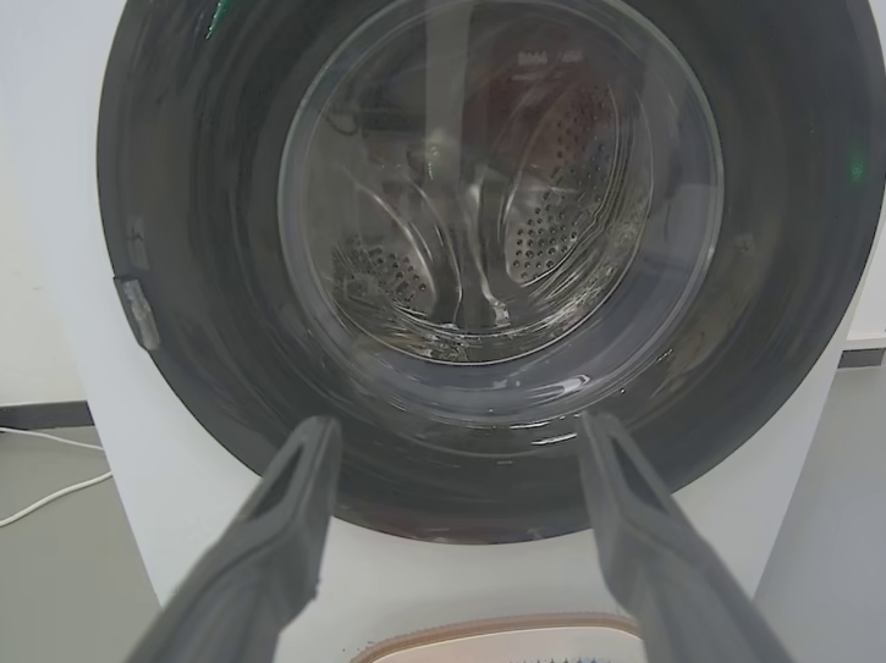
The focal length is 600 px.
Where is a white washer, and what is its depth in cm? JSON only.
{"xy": [406, 586], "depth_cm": 56.5}
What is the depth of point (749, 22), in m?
0.335
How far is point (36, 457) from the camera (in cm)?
98.0
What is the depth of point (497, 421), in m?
0.479
